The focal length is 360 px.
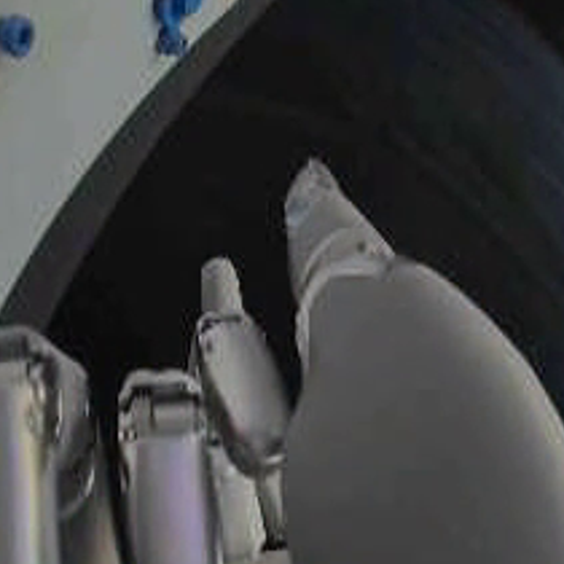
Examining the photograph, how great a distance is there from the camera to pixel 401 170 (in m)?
0.890

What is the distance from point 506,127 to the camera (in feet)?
3.837

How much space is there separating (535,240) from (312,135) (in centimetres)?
79.5

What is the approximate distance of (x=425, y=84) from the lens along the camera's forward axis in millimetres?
1058

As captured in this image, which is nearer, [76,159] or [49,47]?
[49,47]

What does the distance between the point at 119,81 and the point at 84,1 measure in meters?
0.089

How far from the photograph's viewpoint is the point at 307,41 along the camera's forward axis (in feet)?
3.094

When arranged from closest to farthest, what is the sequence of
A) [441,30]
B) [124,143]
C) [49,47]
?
[49,47], [124,143], [441,30]

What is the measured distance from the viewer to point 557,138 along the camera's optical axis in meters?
1.349

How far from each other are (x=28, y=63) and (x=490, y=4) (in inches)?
86.62

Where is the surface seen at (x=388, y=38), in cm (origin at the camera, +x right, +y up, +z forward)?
(33.0, 64.7, 107.6)

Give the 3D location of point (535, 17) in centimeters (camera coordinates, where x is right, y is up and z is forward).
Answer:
(164.9, 150.4, 186.8)

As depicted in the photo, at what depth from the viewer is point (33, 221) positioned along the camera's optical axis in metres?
0.226

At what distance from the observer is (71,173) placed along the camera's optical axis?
25.2 cm

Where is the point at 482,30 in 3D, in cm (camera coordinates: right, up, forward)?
(89.1, 96.5, 139.7)

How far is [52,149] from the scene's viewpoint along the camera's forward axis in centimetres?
21.3

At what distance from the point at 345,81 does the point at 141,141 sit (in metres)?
0.716

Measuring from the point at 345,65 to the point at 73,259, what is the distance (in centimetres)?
86.3

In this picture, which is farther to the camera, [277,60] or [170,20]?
[277,60]

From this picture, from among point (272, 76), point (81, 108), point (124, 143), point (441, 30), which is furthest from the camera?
point (441, 30)

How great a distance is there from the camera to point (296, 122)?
82.6cm

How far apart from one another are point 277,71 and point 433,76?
1.869 ft

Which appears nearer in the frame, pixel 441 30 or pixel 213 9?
pixel 213 9
